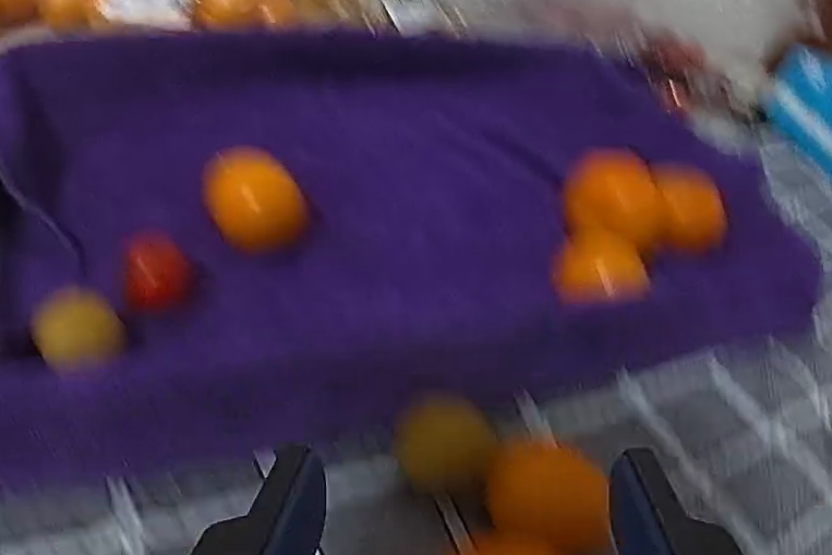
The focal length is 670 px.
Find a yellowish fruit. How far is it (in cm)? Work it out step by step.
Location: (444, 443)
Endpoints: (399, 424), (489, 469)
Apparent size = √((489 - 399)² + (469 - 424)²) = 101 px
Actual size ≈ 2.7 cm
Distance from the camera = focal length · actual size / apparent size = 670 · 2.7 / 101 = 17.9 cm
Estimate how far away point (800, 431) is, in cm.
23.5
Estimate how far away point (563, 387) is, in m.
0.217
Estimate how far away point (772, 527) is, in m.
0.197
